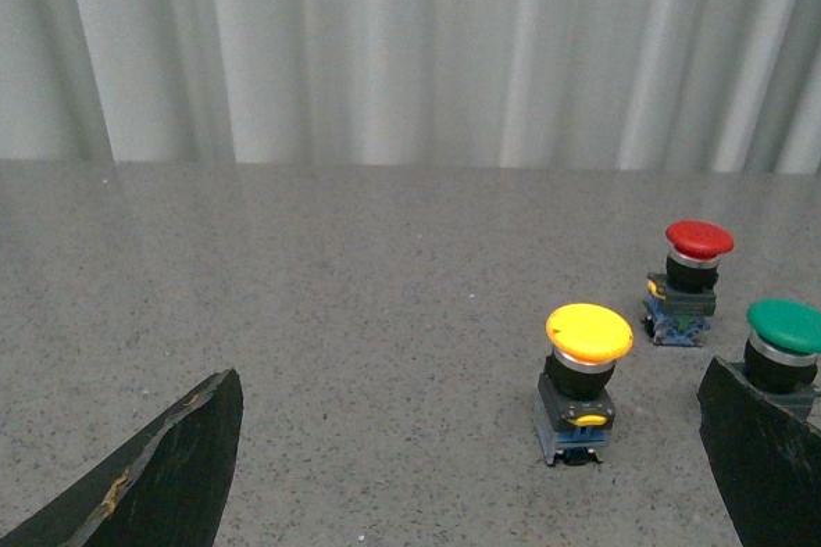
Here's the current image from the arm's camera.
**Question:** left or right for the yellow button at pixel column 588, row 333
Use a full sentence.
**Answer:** The side of the gripper that the yellow button at pixel column 588, row 333 is on is the right.

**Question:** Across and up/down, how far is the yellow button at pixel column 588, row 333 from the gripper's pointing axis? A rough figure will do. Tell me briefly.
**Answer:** Shift 0.07 metres to the right and 0.08 metres down.

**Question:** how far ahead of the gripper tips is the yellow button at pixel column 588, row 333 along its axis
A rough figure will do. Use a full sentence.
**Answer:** Measured along the approach axis, the fingertips are short of the yellow button at pixel column 588, row 333 by 0.13 metres.

